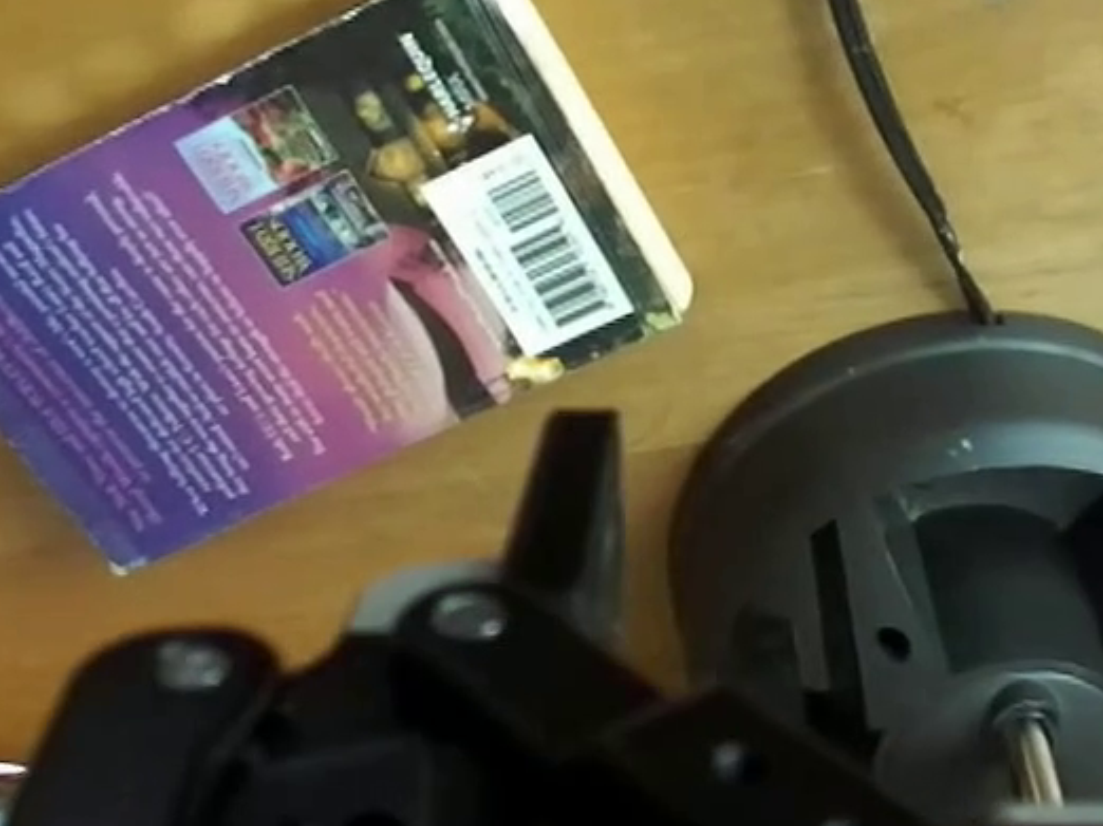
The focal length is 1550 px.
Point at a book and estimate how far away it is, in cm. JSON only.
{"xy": [347, 246], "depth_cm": 37.3}
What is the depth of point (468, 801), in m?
0.115
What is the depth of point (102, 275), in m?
0.374
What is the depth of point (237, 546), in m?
0.456
